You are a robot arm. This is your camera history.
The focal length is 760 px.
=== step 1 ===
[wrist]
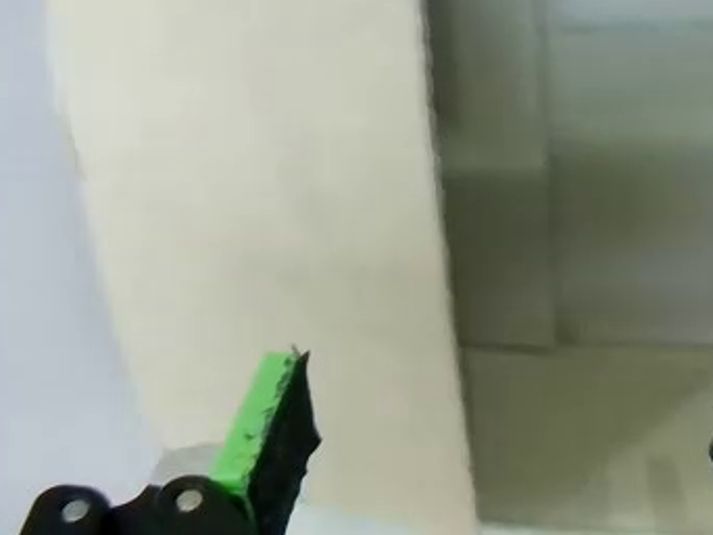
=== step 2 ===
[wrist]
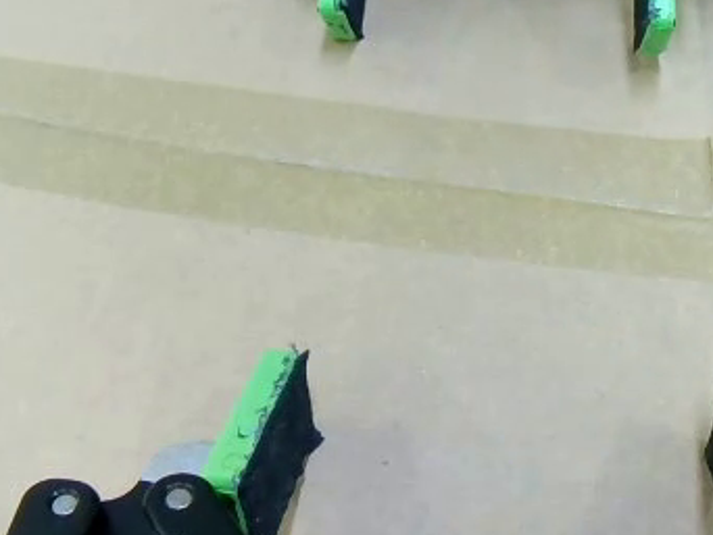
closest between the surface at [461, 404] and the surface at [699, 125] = the surface at [461, 404]
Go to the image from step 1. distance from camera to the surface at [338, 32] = 163 mm
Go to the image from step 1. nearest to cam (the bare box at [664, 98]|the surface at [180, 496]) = the surface at [180, 496]
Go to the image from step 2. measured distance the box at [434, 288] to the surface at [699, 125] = 89 mm
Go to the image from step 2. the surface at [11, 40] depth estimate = 221 mm
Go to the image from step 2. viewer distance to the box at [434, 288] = 168 mm
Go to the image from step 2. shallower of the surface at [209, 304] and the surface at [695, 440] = the surface at [695, 440]
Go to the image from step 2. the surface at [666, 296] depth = 163 mm
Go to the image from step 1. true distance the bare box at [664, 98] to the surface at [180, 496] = 206 mm
